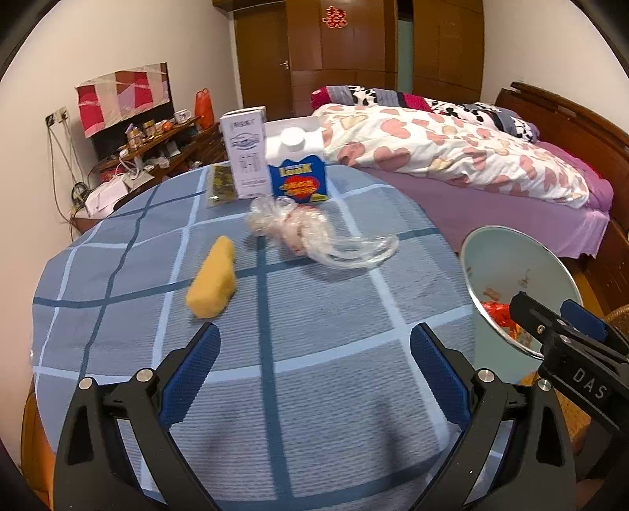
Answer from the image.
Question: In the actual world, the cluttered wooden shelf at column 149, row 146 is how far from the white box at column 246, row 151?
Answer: 127.0 centimetres

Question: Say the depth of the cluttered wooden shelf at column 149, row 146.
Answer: 106.4 centimetres

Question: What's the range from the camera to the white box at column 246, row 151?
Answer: 29.5 centimetres

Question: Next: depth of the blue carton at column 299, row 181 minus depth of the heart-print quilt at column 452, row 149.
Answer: -35.1 centimetres

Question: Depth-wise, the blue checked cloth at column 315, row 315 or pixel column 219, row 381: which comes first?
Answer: pixel column 219, row 381

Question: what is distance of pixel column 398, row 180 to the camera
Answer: 72.0 centimetres

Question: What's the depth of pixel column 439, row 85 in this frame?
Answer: 236.2 centimetres

